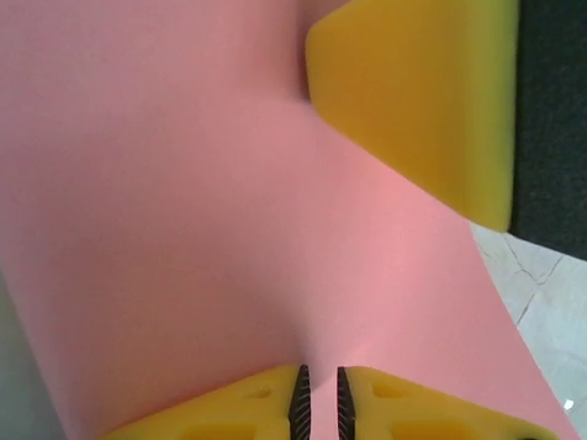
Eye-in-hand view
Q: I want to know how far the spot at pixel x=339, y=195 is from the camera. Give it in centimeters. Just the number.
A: 8.9
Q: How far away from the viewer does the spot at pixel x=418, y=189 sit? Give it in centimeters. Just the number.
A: 10.4
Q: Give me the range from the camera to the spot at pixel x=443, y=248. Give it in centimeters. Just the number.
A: 11.3
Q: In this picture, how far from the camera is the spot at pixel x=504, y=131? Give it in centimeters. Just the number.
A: 5.1
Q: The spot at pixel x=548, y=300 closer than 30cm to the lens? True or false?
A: true
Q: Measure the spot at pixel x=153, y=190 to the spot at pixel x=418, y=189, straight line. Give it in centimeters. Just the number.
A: 5.9
